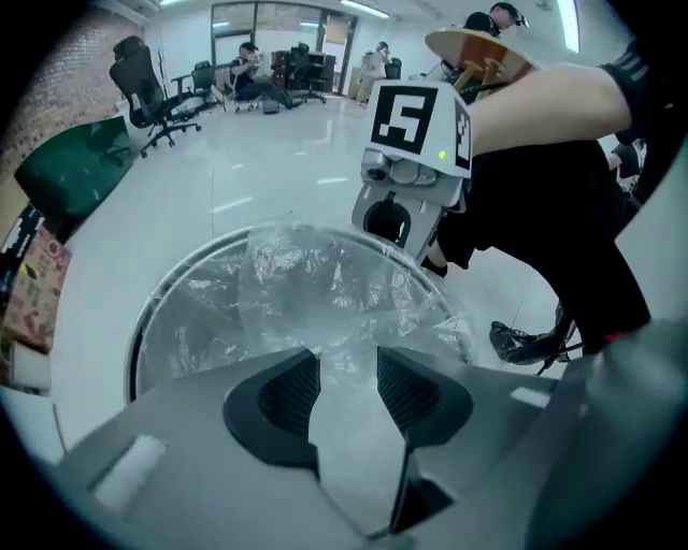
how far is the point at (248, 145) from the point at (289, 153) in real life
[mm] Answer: 332
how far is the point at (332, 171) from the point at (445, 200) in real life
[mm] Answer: 746
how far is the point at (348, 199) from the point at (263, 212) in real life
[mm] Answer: 325
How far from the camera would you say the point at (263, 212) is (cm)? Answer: 50.8
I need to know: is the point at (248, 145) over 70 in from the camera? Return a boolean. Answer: False
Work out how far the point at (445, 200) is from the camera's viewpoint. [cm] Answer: 12.1
